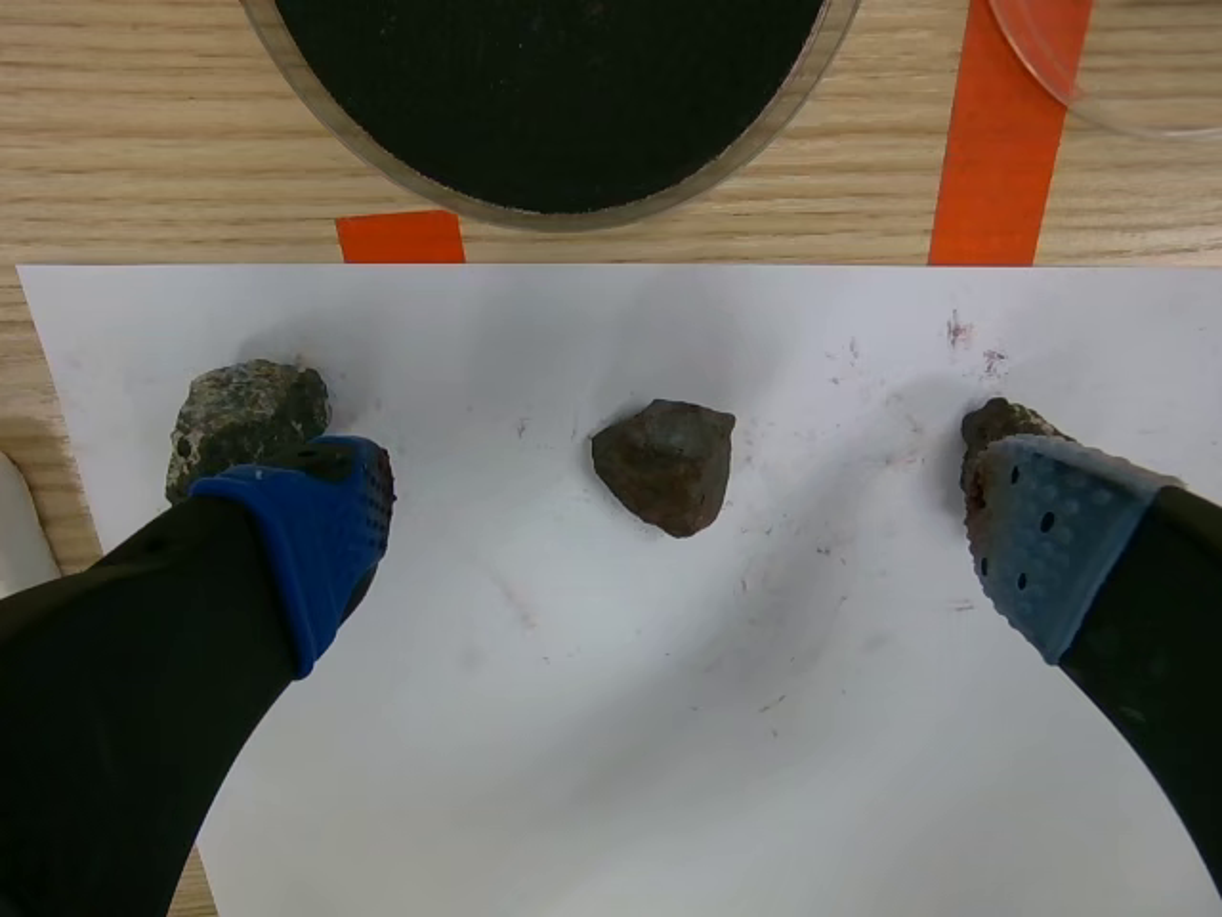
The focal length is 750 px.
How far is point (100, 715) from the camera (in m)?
0.064
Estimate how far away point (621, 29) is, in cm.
11.2
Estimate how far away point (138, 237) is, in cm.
12.2
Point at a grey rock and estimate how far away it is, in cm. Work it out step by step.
Location: (245, 413)
Opposite edges: (171, 446), (324, 380)
Span in the image = √((324 − 171)² + (446 − 380)²) = 167 px
True span ≈ 2.6 cm
Distance = focal length × true span ÷ span in the image = 750 × 2.6 ÷ 167 = 11.7 cm
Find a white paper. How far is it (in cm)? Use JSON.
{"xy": [631, 767], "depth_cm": 17.9}
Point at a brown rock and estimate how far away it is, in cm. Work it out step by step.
Location: (663, 465)
Opposite edges: (590, 451), (728, 479)
Span in the image = √((728 − 590)² + (479 − 451)²) = 141 px
True span ≈ 2.5 cm
Distance = focal length × true span ÷ span in the image = 750 × 2.5 ÷ 141 = 13.3 cm
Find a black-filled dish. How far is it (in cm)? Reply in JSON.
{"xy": [556, 98], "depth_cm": 11.6}
